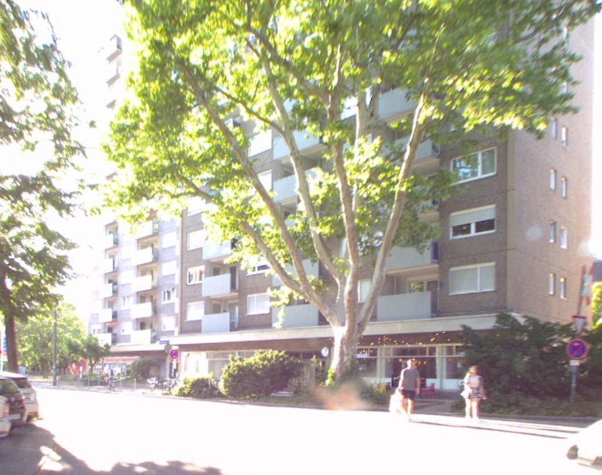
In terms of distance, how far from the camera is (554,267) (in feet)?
105

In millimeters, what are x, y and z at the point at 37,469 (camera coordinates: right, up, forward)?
(-4005, -3386, 7323)

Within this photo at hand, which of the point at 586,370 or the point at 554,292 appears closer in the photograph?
the point at 586,370

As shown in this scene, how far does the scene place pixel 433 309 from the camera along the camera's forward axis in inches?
1164

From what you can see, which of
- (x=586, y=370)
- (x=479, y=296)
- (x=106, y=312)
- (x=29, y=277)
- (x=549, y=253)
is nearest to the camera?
(x=29, y=277)

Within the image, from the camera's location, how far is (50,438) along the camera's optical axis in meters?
10.9

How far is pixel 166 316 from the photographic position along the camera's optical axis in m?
53.1

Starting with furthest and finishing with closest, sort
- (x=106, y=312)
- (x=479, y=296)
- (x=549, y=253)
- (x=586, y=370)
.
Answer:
(x=106, y=312), (x=549, y=253), (x=479, y=296), (x=586, y=370)

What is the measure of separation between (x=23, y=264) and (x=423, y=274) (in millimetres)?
21768

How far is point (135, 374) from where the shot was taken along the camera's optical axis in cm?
4497

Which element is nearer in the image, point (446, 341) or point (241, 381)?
point (241, 381)

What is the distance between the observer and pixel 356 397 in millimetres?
22217

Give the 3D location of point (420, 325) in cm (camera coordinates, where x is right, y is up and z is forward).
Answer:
(570, -437, 2832)

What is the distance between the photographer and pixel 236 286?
41517 mm

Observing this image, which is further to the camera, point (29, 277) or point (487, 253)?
point (487, 253)

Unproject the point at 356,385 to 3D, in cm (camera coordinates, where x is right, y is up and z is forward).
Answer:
(219, -601, 2270)

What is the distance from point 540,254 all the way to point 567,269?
4.13 metres

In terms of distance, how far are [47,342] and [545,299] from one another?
6348cm

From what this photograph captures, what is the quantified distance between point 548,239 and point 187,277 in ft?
81.2

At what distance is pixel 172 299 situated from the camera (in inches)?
2097

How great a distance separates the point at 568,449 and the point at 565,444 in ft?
0.24

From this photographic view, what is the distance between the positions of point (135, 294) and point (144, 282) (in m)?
3.11

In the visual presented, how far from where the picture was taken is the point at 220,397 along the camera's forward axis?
1082 inches
